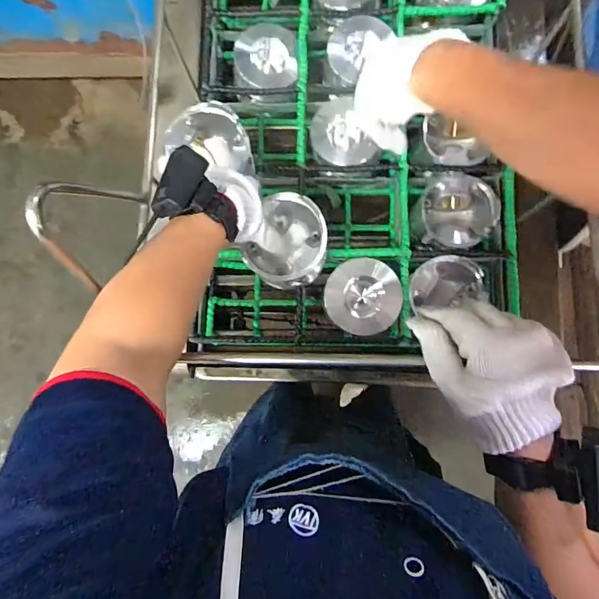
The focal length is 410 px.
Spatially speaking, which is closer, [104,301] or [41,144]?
[104,301]

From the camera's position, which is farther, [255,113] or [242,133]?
[255,113]

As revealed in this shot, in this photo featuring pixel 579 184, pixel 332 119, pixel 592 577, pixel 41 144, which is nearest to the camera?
pixel 579 184

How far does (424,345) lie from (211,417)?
44.37 inches

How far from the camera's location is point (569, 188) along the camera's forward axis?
12.00 inches

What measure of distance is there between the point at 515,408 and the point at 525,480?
0.06 meters

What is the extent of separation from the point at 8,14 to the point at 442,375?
1.41m

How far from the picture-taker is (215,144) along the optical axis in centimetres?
53.9

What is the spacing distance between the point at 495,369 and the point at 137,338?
28.1 cm

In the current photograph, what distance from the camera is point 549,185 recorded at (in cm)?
31.5

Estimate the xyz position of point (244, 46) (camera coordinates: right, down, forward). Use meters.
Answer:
(-0.086, -0.391, 0.638)

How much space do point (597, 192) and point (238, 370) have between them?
0.56 m

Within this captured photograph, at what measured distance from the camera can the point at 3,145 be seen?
1.51 m

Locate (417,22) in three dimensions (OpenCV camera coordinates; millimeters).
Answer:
(210, -492, 731)

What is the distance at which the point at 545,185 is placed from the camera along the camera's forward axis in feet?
1.04

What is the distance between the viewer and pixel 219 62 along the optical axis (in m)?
0.75

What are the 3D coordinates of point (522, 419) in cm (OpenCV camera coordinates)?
(17.3, 9.3, 31.9)

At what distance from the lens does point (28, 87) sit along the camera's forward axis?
1.47 metres

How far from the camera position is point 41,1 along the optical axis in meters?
1.04

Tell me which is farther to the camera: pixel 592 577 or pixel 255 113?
pixel 255 113

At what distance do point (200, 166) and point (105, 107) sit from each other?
1.34 meters

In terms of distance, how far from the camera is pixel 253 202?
1.541ft

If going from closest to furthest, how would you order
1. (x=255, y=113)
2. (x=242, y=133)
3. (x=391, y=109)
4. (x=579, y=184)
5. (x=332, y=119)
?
(x=579, y=184) < (x=391, y=109) < (x=242, y=133) < (x=332, y=119) < (x=255, y=113)
